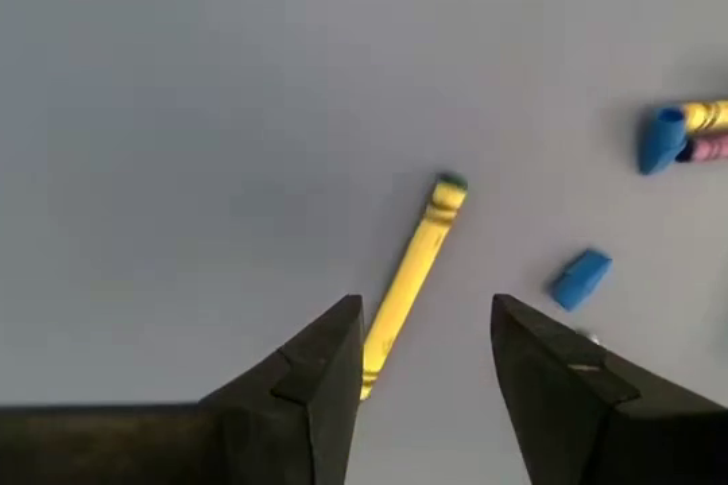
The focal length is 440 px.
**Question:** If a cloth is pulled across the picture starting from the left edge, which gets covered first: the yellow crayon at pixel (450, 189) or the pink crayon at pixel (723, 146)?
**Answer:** the yellow crayon

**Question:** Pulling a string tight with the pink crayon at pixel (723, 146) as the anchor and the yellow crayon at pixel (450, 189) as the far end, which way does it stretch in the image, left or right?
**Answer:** left

